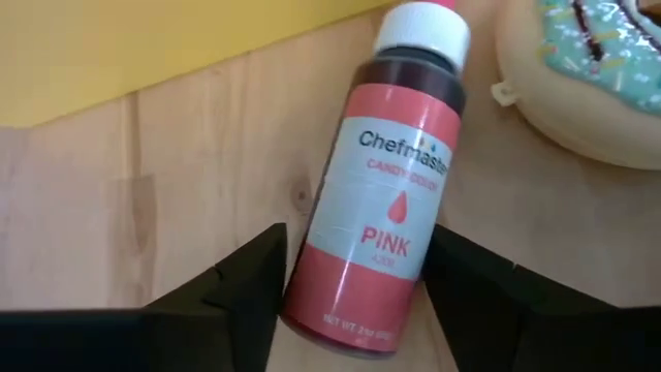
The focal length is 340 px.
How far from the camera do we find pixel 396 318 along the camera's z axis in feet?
0.27

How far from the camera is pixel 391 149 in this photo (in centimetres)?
8.2

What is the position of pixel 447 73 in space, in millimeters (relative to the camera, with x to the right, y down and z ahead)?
(31, -28, 86)

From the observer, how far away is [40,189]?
13.5 centimetres

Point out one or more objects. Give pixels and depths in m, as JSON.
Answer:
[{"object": "pink food-colour bottle", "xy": [377, 202], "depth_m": 0.080}]

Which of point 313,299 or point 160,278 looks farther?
point 160,278

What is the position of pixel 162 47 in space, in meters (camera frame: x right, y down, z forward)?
(-0.062, -0.051, 0.125)

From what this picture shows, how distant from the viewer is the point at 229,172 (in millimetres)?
119

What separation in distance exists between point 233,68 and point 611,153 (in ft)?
0.40

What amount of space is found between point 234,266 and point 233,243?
0.137 feet

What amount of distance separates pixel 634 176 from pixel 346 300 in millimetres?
87

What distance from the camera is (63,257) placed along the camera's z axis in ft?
0.42

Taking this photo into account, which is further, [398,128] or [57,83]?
[57,83]

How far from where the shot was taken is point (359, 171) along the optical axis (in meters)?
0.08

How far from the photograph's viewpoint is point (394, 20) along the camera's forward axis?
0.09m

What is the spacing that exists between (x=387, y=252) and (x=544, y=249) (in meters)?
0.05

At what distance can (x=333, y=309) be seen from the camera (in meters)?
0.08
